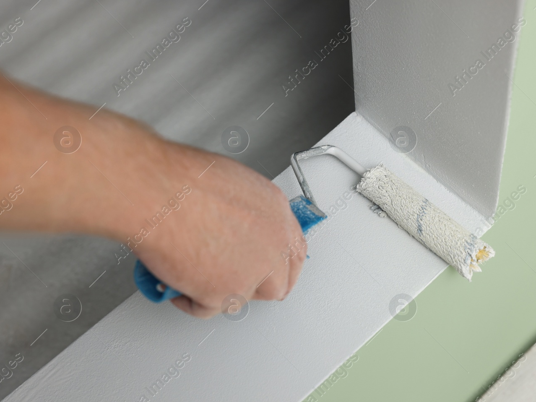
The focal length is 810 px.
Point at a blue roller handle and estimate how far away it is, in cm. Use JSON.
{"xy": [168, 293], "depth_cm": 48.5}
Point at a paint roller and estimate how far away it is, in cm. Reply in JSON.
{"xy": [384, 204], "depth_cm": 54.8}
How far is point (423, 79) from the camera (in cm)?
51.1
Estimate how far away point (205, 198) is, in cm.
47.1
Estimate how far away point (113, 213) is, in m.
0.440
